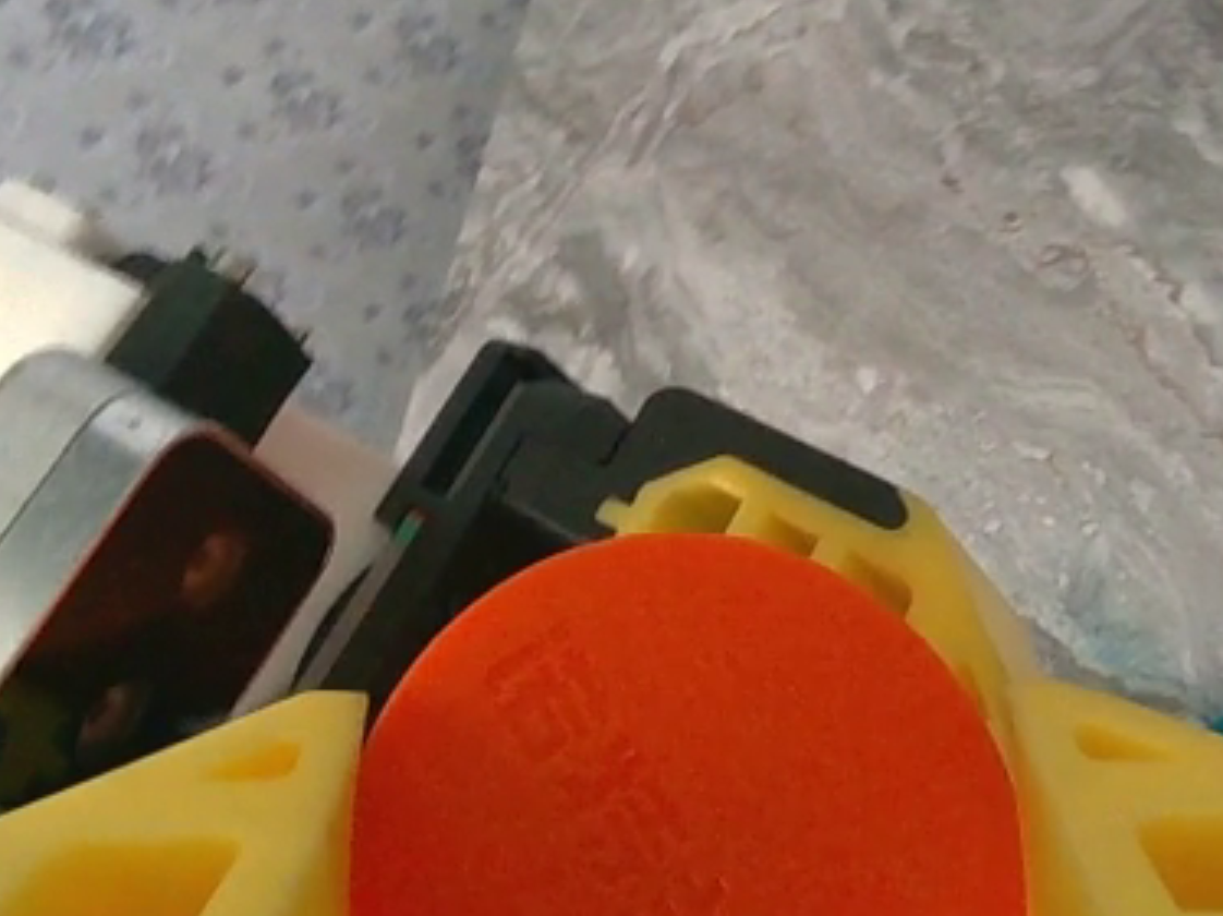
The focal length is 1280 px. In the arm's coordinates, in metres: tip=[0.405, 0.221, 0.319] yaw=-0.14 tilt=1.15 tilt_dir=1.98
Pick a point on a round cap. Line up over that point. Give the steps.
Round cap: pixel (688, 803)
Going straight down, the gripper lands at: (682, 756)
Error right in the picture ≈ 0.007 m
Error up in the picture ≈ -0.003 m
Picture right, in the arm's axes = (cos(yaw), sin(yaw)) = (cos(-0.14), sin(-0.14)) = (0.990, -0.140)
Picture up, in the arm's axes = (-sin(yaw), cos(yaw)) = (0.140, 0.990)
Move = error right · picture right + error up · picture up = 0.007 · (0.990, -0.140) + (-0.003) · (0.140, 0.990) = (0.007, -0.004) m
New position = tip + move = (0.405, 0.221) + (0.007, -0.004) = (0.412, 0.217) m
Length of the move = √(0.007² + (-0.004)²) = 0.008 m
Lined up already (within 0.02 m)? 0.008 < 0.02, so yes
